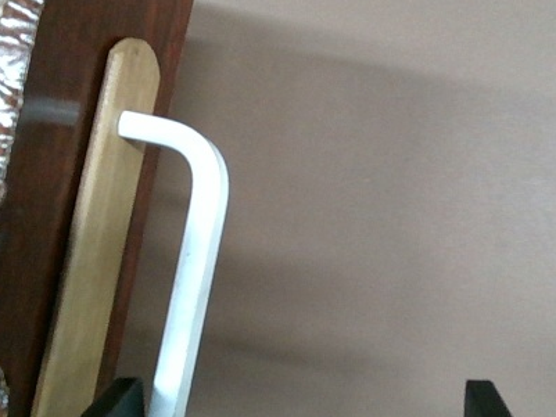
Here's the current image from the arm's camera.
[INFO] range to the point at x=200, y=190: 150 millimeters.
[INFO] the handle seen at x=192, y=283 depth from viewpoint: 150 millimeters.
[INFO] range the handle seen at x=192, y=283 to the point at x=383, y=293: 157 millimeters.
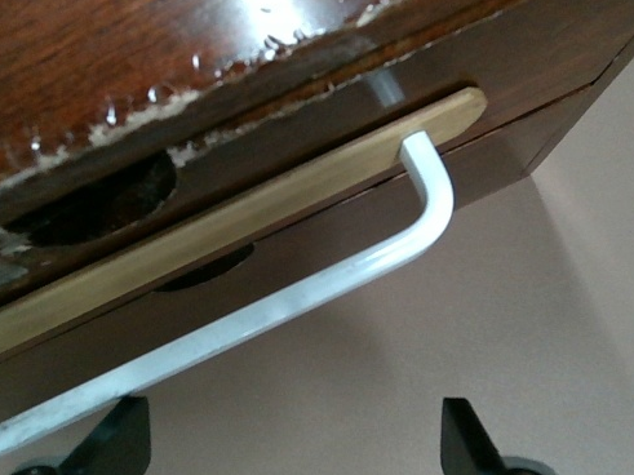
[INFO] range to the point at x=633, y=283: 275 millimeters.
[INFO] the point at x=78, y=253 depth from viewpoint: 125 millimeters.
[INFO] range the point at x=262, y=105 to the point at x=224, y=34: 17 millimeters.
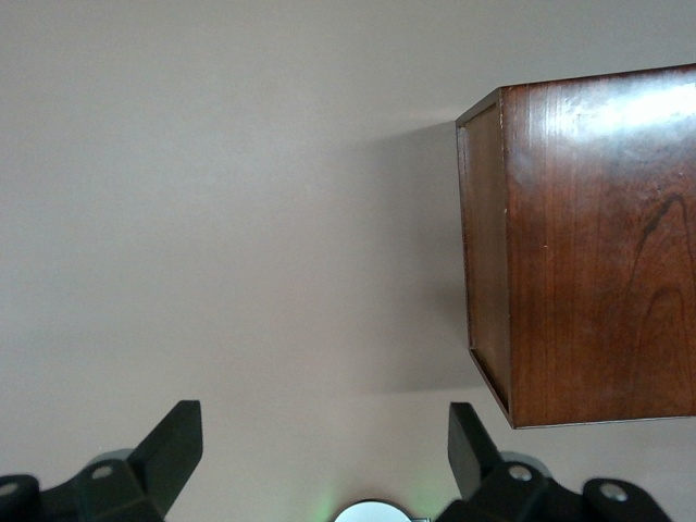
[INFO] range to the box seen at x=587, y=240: 401 millimeters.
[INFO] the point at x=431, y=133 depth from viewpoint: 589 millimeters.
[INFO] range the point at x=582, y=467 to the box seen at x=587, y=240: 465 millimeters.
